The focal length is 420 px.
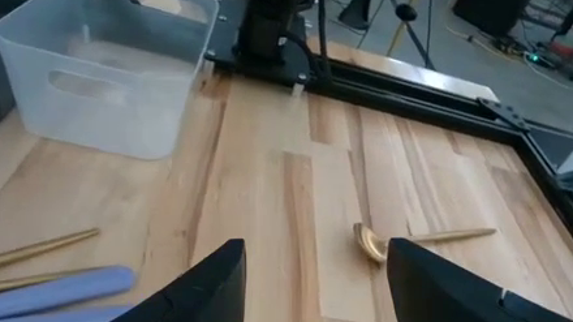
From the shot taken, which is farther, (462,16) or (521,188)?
(462,16)

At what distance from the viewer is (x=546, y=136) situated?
284.4 cm

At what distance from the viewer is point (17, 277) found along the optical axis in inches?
9.63

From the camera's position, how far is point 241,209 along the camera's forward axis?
1.110 feet

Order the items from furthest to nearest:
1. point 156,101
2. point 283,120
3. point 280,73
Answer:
point 280,73 → point 283,120 → point 156,101

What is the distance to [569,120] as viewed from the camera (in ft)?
10.190

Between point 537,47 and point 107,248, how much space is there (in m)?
4.661

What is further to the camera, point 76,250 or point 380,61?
point 380,61

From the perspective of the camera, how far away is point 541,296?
35.9 centimetres

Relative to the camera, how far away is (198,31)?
476 mm

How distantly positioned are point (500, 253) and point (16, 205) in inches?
15.84

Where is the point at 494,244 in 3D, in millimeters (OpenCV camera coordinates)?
(198, 80, 396)

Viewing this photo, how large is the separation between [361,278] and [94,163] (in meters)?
0.227

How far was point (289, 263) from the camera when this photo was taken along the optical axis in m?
0.309

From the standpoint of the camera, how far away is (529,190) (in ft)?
1.613

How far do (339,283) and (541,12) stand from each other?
497.3 cm

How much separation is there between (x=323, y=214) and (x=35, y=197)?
0.220 meters

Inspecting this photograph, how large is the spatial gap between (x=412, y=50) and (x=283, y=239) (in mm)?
3293

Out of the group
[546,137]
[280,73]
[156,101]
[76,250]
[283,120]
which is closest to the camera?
[76,250]

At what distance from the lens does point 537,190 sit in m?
0.497

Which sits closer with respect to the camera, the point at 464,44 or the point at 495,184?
the point at 495,184

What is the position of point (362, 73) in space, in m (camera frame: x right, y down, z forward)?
(0.100, -0.115, 0.562)

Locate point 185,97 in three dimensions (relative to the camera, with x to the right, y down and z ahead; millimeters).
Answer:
(-74, -47, 312)
